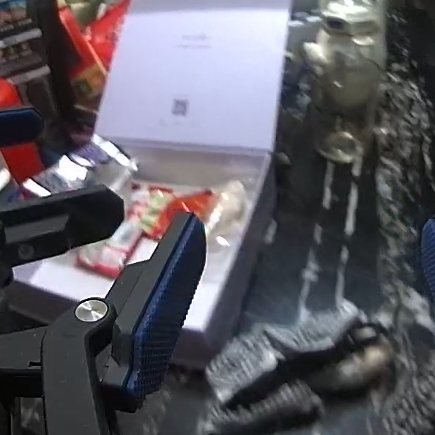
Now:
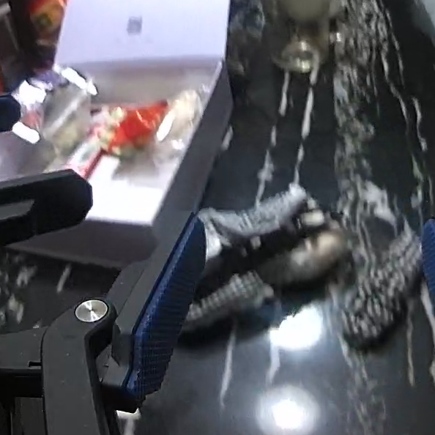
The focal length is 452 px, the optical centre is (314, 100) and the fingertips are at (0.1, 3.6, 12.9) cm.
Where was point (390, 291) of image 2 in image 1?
[432, 404]
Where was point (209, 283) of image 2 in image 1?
[259, 391]
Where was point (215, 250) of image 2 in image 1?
[270, 363]
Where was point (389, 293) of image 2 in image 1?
[431, 405]
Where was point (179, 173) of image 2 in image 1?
[228, 275]
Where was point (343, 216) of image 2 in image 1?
[387, 324]
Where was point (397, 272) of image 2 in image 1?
out of view
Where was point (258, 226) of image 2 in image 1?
[312, 343]
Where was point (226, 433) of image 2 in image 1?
out of view
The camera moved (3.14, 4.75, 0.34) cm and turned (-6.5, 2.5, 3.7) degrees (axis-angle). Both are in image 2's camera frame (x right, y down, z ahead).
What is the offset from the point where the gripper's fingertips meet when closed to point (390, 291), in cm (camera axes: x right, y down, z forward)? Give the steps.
Match in image 1: (432, 404)
Lens distortion: too large to triangulate
Estimated depth ≈ 26.8 cm
Right of the camera ≈ 4.9 cm
Down from the camera ≈ 12.2 cm
Offset = (right, down, depth) - fingertips = (4.9, 12.2, 26.8) - (0.1, 3.6, 12.9) = (4.8, 8.6, 13.9) cm
Between the fingers? no
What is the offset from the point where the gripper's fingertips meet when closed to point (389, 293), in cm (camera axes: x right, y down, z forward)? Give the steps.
Match in image 1: (431, 405)
Lens distortion: too large to triangulate
Estimated depth ≈ 26.7 cm
Right of the camera ≈ 4.8 cm
Down from the camera ≈ 12.3 cm
Offset = (right, down, depth) - fingertips = (4.8, 12.3, 26.7) - (0.1, 3.6, 12.9) = (4.7, 8.7, 13.8) cm
Between the fingers? no
